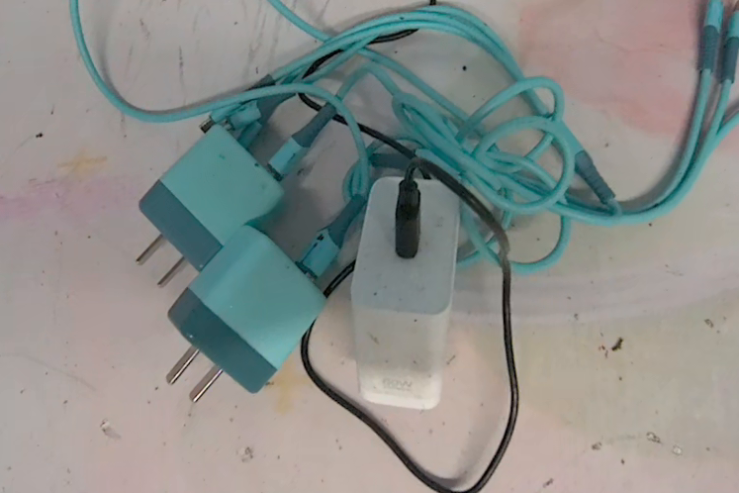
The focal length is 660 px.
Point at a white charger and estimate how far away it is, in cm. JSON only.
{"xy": [401, 313], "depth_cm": 20.3}
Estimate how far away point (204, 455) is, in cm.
26.5
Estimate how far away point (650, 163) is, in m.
0.28
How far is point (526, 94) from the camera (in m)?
0.29
